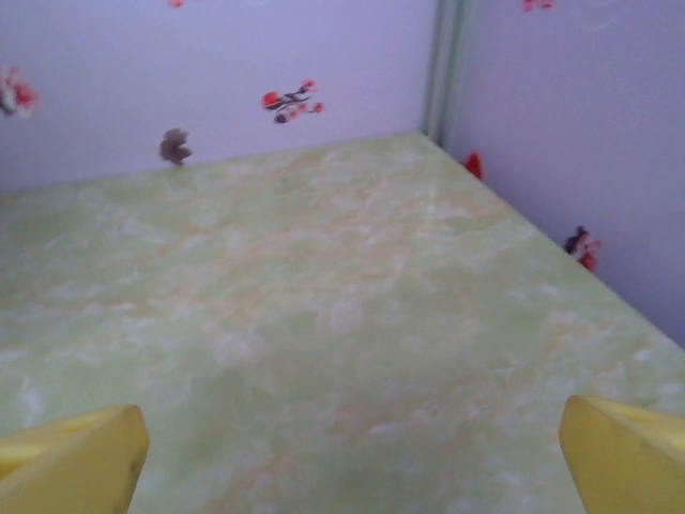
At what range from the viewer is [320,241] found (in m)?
0.361

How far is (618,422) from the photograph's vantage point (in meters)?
0.076

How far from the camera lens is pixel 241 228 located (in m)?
0.375

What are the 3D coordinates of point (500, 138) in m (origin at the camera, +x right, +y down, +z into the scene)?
(0.168, -0.129, 0.450)

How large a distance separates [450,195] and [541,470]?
0.270 metres

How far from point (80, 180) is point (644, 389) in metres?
0.527

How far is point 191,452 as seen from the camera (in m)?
0.218

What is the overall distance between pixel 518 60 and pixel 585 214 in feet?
0.536

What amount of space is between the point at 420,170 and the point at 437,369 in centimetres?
26.2

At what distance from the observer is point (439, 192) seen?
0.425 m

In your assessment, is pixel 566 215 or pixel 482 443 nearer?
pixel 482 443

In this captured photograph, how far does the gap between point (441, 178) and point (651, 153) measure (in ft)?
0.626

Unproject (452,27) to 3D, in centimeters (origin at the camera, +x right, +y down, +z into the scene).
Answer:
(11.9, -25.7, 46.1)

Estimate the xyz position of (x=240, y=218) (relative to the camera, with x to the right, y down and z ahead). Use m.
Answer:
(-0.098, -0.036, 0.387)

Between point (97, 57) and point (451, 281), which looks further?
point (97, 57)

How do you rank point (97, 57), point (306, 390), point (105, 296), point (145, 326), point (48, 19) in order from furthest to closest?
point (97, 57), point (48, 19), point (105, 296), point (145, 326), point (306, 390)

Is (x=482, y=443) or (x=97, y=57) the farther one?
(x=97, y=57)

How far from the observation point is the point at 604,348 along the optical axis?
0.271 m

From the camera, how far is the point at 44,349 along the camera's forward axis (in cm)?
26.9

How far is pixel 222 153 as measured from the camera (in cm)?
47.9

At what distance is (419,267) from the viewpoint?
33.5 cm

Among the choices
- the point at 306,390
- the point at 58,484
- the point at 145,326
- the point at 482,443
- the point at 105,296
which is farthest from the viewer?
the point at 105,296

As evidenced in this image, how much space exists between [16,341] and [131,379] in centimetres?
9.3
